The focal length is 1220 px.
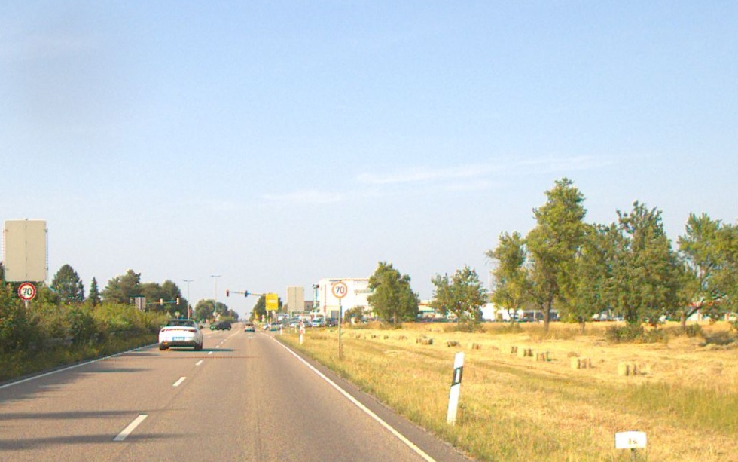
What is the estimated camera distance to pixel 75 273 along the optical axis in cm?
4146

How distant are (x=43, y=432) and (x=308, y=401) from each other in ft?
24.2

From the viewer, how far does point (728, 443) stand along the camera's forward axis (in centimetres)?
1652

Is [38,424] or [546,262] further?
[546,262]

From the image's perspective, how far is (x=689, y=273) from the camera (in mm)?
80782

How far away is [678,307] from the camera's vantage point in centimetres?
6766

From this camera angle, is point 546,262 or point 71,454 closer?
point 71,454

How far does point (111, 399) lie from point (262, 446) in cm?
818

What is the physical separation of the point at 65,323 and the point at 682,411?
24.3m

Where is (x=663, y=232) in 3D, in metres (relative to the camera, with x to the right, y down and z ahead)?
(19.28, 0.16, 81.91)

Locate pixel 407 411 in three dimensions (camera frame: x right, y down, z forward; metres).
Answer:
(0.63, 2.81, 19.95)

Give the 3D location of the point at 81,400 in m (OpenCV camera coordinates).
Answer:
(-5.20, 2.91, 21.59)

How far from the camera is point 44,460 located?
12545 millimetres

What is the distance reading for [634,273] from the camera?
221 ft

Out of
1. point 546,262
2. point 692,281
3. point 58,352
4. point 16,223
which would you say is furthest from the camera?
point 546,262

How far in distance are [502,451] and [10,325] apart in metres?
19.9

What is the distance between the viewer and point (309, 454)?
13.6 metres

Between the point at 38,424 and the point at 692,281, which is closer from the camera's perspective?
the point at 38,424

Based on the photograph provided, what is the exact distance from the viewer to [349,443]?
48.2ft

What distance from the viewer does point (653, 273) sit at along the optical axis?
2662 inches

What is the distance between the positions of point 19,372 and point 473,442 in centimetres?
1700

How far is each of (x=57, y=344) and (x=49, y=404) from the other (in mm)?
19661

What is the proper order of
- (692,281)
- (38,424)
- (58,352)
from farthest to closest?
(692,281) → (58,352) → (38,424)
